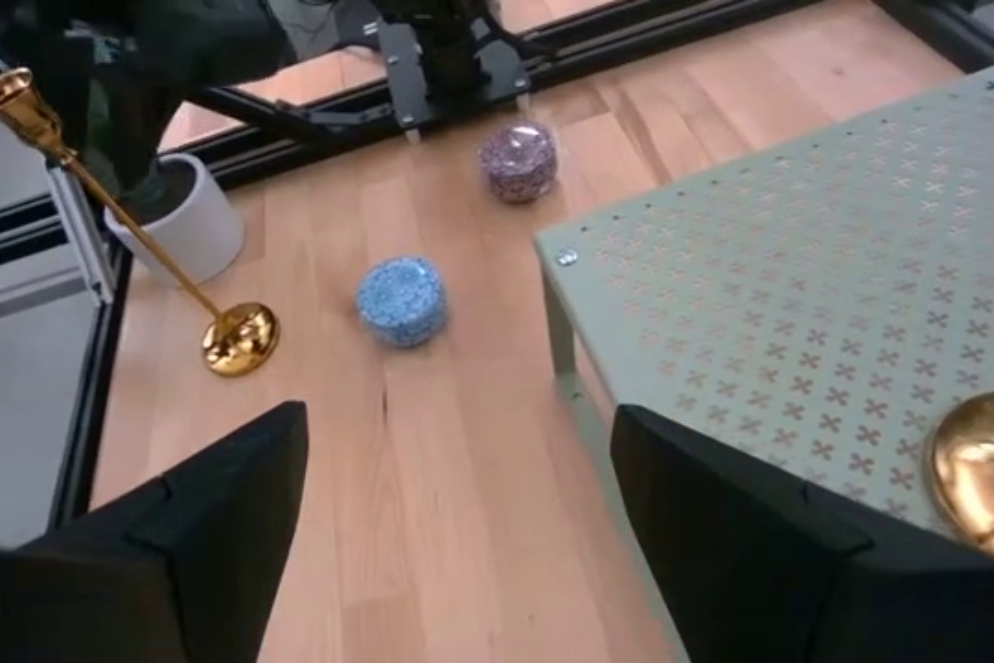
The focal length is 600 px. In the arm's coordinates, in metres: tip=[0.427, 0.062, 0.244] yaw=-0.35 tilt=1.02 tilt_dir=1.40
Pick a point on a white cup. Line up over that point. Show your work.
White cup: pixel (188, 214)
Going straight down, the gripper lands at: (571, 645)
Offset right in the image ≈ -0.252 m
Offset up in the image ≈ 0.314 m
Image right, in the arm's axes = (cos(yaw), sin(yaw)) = (cos(-0.35), sin(-0.35)) = (0.939, -0.343)
Image up, in the arm's axes = (-sin(yaw), cos(yaw)) = (0.343, 0.939)
Move = offset right * image right + offset up * image up = -0.252 * (0.939, -0.343) + 0.314 * (0.343, 0.939) = (-0.129, 0.381) m
New position = tip + move = (0.427, 0.062) + (-0.129, 0.381) = (0.298, 0.443) m
Length of the move = sqrt((-0.129)^2 + 0.381^2) = 0.402 m
Already lined up (within 0.02 m)? 0.402 >= 0.02, so no
